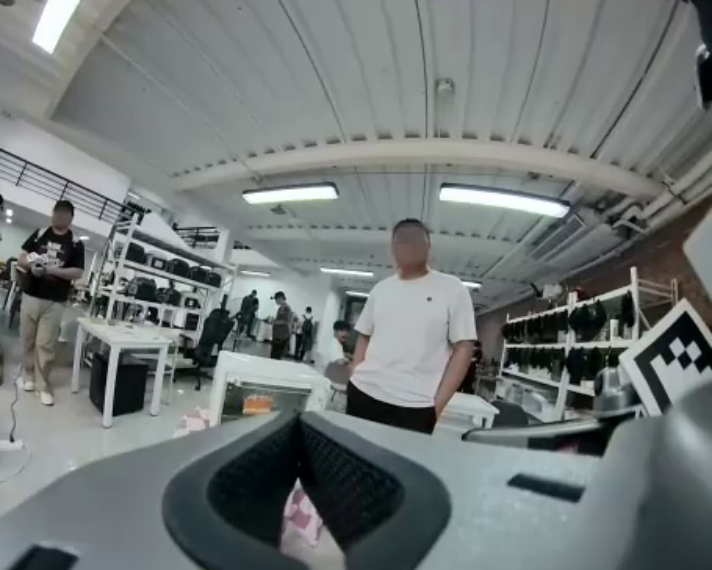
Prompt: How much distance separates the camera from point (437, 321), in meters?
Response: Its depth is about 1.04 m.

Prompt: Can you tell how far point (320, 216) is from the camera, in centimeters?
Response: It's 376 cm away.

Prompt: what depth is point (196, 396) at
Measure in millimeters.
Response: 2211 mm from the camera.

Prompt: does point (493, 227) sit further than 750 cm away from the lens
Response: no

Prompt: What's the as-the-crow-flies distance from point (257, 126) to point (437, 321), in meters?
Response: About 2.26 m, straight-line.

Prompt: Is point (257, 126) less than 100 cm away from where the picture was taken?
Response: no

